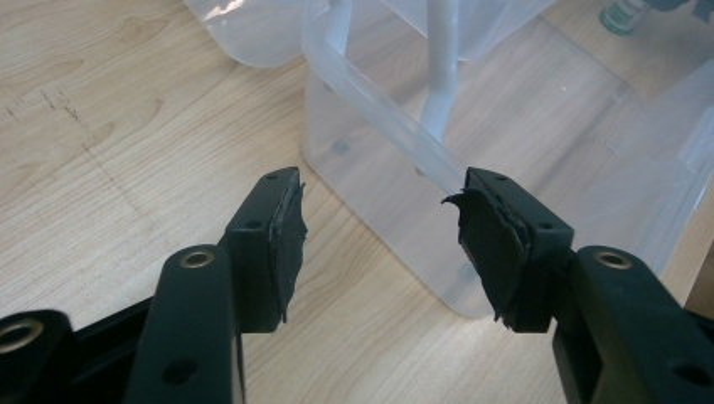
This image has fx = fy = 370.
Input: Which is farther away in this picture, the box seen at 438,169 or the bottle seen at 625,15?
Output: bottle
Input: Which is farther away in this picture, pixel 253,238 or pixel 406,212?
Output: pixel 406,212
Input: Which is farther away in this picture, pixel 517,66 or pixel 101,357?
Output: pixel 517,66
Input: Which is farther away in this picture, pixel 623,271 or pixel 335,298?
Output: pixel 335,298
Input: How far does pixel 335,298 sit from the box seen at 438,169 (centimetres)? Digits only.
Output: 10.7
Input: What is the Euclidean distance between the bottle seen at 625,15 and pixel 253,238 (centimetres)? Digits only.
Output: 50.2
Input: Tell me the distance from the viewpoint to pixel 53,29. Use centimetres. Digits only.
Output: 25.6
